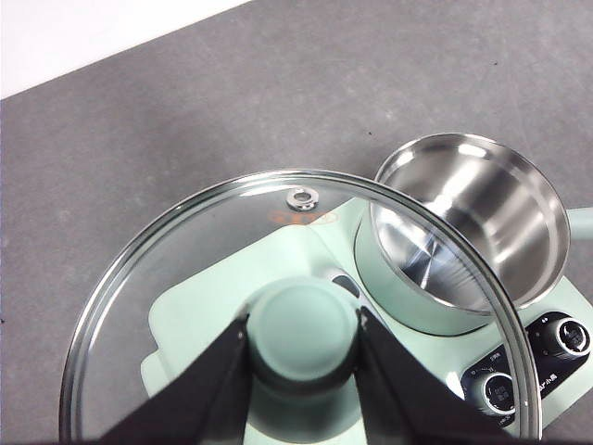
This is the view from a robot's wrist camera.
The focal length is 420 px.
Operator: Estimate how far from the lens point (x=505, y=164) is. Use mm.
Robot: approx. 365 mm
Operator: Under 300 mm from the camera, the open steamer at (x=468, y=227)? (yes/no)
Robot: no
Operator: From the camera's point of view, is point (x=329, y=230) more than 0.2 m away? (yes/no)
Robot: yes
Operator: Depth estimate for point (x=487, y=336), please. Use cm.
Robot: approx. 37.5 cm
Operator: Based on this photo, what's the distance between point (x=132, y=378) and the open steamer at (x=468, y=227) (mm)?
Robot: approx. 351 mm
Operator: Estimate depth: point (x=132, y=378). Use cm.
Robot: approx. 40.1 cm
